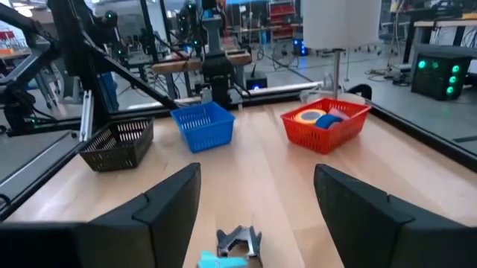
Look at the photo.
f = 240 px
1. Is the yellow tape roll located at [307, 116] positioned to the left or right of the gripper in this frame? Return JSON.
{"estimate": "right"}
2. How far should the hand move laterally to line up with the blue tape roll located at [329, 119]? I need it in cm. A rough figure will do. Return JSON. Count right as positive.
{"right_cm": 15}
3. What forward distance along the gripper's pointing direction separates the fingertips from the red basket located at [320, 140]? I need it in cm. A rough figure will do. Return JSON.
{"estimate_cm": 30}
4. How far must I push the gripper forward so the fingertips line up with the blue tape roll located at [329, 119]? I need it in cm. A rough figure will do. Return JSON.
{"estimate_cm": 31}
